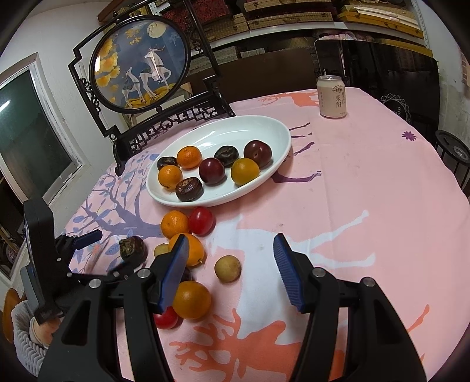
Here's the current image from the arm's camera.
Could a parallel gripper set to 6 centimetres close around the longan at column 227, row 268? Answer yes or no. -> yes
How far does the camera sit from the longan at column 227, row 268 in centimeters? No need to be exact. Write numbers in words. -> fifteen centimetres
